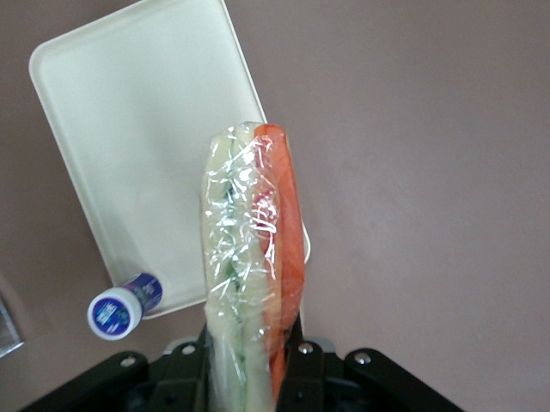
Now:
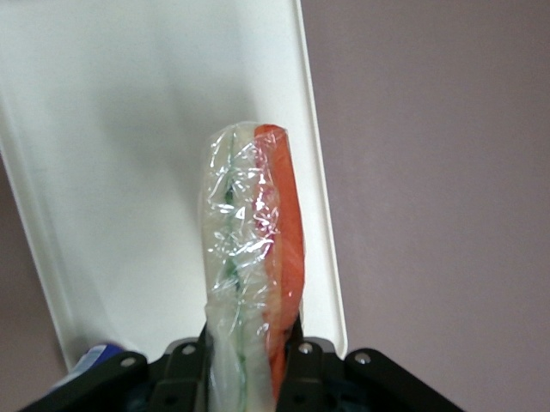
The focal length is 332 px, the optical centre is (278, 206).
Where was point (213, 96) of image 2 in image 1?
[187, 85]
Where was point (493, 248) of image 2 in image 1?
[408, 153]
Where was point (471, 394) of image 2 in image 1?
[422, 274]
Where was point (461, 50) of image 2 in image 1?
[347, 18]
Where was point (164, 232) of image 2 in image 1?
[169, 184]
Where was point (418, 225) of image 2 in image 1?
[346, 146]
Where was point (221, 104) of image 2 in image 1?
[193, 89]
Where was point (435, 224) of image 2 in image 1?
[358, 143]
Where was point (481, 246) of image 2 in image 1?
[398, 153]
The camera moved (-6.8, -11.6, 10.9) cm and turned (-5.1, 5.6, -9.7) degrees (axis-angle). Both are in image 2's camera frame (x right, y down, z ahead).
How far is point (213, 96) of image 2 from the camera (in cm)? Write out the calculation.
Same point in image 1: (187, 85)
Lens distortion: small
Corrected for the turn = (187, 85) rotated by (5.1, -5.6, 9.7) degrees = (173, 28)
Shift in y = 28 - 96 = -68 px
Pixels from centre = 28 - 206 = -178 px
Depth = (focal length · move down - pixels from centre · move ahead) / shift = (332 · (-11.6) - (-178) · 10.9) / (-68) = (-3851.2 - (-1940.2)) / (-68) = -1911 / (-68) = 28.1 cm
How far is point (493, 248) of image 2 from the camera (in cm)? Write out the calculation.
Same point in image 1: (408, 153)
Lens distortion: small
Corrected for the turn = (408, 153) rotated by (5.1, -5.6, 9.7) degrees = (383, 144)
Shift in x = 383 - 493 = -110 px
Pixels from centre = 383 - 278 = 105 px
Depth = (focal length · move right - pixels from centre · move ahead) / shift = (332 · (-6.8) - 105 · 10.9) / (-110) = (-2257.6 - 1144.5) / (-110) = -3402.1 / (-110) = 30.9 cm
